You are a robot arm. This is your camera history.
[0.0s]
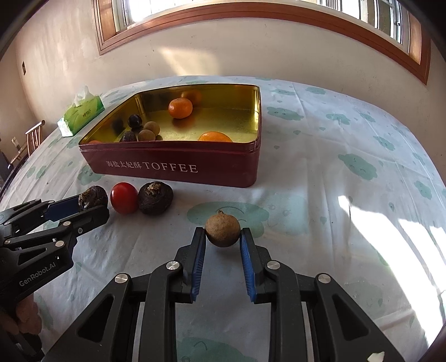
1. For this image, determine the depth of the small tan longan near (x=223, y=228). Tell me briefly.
Roughly 11.1 centimeters.
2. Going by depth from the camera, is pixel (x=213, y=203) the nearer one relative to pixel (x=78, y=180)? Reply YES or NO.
YES
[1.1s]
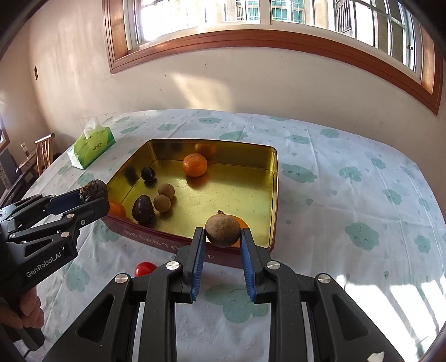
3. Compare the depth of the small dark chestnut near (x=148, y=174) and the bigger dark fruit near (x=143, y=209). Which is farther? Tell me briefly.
The small dark chestnut, by depth.
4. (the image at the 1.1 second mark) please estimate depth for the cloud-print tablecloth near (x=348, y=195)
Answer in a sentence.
Its depth is about 23.4 centimeters.
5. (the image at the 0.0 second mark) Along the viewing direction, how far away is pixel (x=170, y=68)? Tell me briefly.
About 57.6 centimeters.
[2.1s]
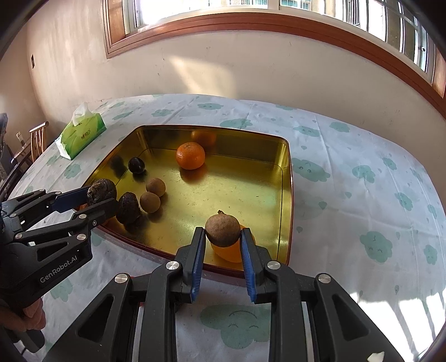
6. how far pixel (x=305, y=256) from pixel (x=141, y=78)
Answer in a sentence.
They're about 85.4 centimeters apart.
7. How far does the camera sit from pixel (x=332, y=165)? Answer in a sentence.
Its depth is about 24.6 centimeters.
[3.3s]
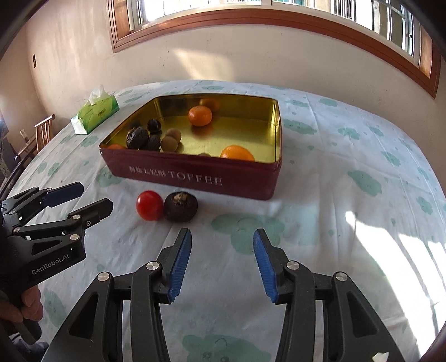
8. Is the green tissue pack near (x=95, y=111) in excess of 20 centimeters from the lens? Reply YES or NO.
YES
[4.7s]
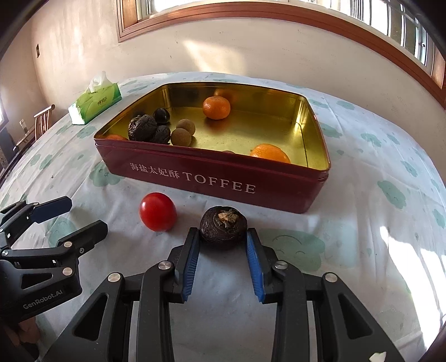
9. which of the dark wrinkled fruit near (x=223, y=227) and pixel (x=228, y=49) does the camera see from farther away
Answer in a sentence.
Pixel (x=228, y=49) is farther.
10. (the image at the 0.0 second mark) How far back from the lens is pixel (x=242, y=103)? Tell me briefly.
Estimated at 26.5 centimeters.
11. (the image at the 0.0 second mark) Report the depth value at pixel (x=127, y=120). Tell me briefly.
Roughly 26.8 centimeters.
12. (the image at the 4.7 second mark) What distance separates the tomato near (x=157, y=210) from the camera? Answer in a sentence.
I'd say 11.7 centimeters.
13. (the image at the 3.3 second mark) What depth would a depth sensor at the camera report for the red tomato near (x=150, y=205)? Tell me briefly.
About 15.6 centimeters.
